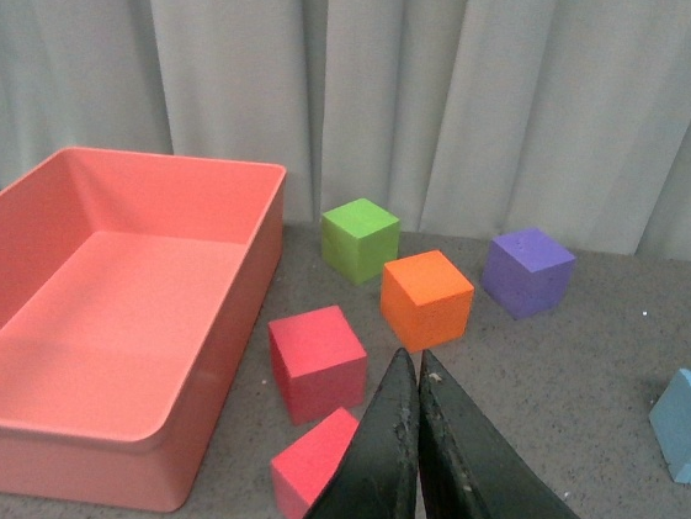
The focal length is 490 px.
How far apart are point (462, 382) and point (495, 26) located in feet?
1.053

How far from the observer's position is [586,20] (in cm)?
45.5

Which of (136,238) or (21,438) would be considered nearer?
(21,438)

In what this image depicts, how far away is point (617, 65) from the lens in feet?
1.523

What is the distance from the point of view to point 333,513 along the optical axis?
59 mm

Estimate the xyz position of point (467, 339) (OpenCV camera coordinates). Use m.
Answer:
(0.116, 0.076, 0.461)

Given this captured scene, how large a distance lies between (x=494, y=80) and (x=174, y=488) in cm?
43.9

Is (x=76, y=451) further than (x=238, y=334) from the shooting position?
No

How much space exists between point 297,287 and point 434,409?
1.457ft

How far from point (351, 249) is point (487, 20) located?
24.6 centimetres

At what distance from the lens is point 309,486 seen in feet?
0.894

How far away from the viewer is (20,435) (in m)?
0.260

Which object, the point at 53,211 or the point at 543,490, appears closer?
the point at 543,490

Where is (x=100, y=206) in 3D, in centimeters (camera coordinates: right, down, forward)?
(-27.6, -6.0, 56.4)

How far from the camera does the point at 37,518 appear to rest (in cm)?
31.2

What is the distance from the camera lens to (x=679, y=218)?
22.25 inches

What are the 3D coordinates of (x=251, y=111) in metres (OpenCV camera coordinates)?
(-0.102, -0.162, 0.549)

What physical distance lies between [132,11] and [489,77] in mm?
374

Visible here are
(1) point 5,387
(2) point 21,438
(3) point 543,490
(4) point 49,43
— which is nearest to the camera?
(3) point 543,490

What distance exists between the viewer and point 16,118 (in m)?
0.619

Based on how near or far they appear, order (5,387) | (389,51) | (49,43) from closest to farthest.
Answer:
(5,387), (389,51), (49,43)

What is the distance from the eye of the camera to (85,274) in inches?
20.55

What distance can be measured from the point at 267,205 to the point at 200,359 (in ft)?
0.604
